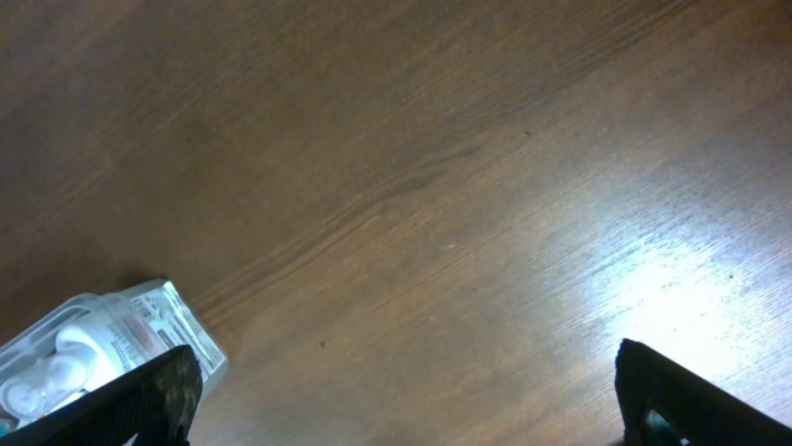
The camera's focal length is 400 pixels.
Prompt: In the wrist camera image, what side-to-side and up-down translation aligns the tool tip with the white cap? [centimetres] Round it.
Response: left by 25; down by 15

